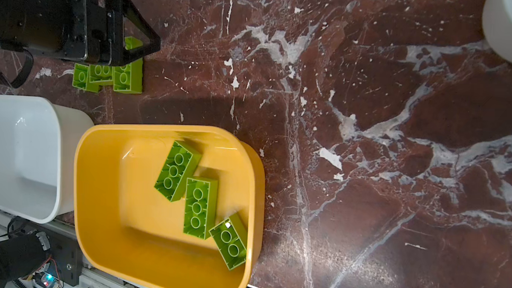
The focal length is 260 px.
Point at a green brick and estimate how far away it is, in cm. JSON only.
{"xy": [201, 188], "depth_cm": 29.2}
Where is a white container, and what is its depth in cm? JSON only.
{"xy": [25, 133], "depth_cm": 46.9}
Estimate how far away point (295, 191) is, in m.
0.274
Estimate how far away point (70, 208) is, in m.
0.371
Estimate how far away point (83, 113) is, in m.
0.386
